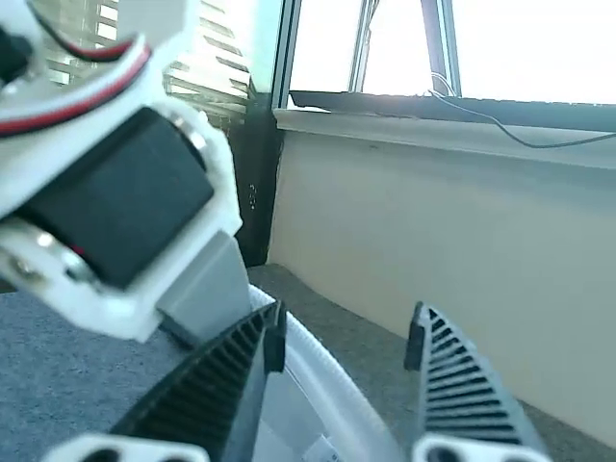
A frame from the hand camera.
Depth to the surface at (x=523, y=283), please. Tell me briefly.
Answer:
18.1 inches from the camera.
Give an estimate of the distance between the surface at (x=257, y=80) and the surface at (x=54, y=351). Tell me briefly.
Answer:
20.2 inches or so.
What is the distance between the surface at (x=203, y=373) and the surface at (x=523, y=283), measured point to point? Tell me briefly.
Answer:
17.2 inches
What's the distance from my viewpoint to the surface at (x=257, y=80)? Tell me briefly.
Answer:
Depth: 28.7 inches.
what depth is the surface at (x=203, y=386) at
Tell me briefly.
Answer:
Roughly 3.6 inches.
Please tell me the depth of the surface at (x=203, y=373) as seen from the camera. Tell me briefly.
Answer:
It's roughly 3.7 inches from the lens.
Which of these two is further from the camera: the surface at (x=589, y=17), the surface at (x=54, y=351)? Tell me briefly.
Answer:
The surface at (x=589, y=17) is further.
